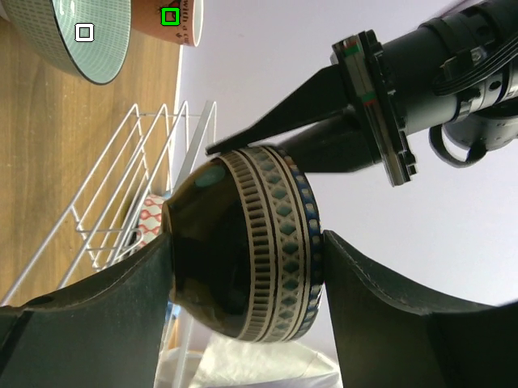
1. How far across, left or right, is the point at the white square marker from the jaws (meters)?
0.128 metres to the left.
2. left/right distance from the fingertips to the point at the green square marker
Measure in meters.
0.094 metres to the left.
